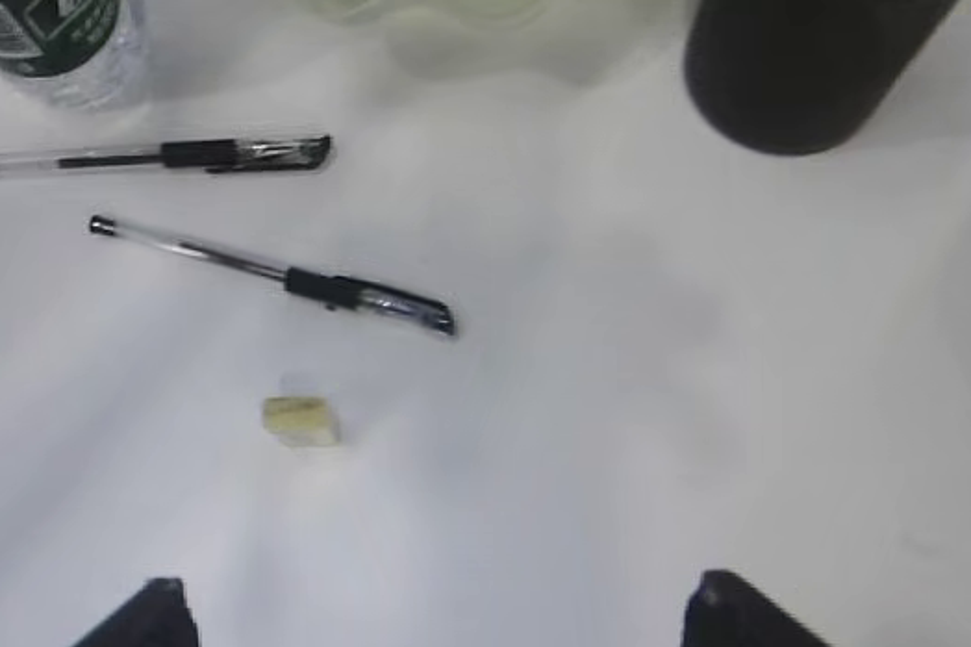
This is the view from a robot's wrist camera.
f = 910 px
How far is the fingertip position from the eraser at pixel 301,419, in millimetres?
About 205 mm
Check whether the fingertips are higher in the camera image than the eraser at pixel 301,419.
No
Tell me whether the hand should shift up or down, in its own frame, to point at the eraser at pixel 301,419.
Down
